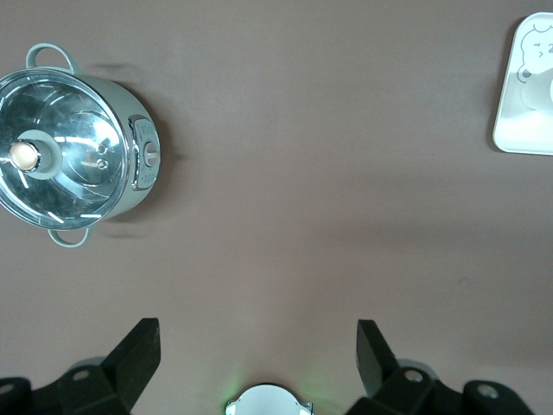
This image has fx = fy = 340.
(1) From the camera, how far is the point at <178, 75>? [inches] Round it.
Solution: 23 in.
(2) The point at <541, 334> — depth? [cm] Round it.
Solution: 67 cm.
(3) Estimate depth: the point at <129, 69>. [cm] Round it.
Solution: 60 cm.
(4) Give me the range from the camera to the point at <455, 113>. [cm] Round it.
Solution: 59 cm.
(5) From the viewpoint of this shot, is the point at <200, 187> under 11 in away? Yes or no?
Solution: No.
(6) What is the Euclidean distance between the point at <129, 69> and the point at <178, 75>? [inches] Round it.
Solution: 4 in.
